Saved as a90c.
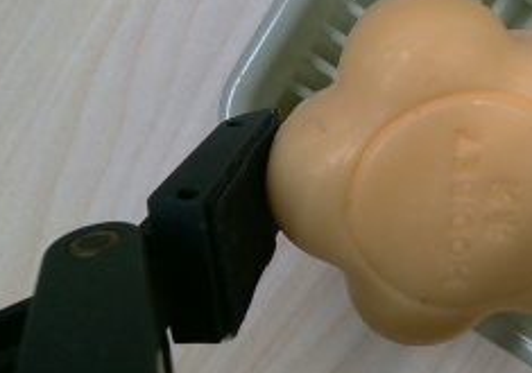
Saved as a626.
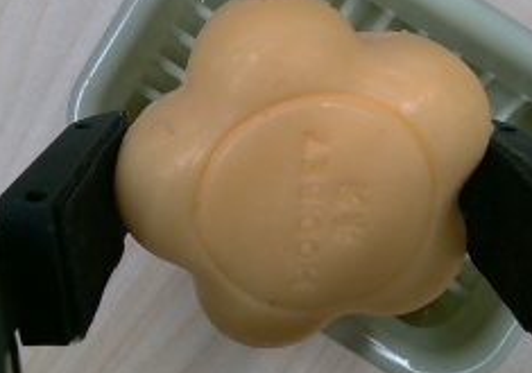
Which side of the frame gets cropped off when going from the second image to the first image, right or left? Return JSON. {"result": "right"}
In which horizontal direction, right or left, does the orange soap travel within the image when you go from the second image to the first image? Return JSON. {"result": "right"}
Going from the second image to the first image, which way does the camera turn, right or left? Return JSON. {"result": "left"}
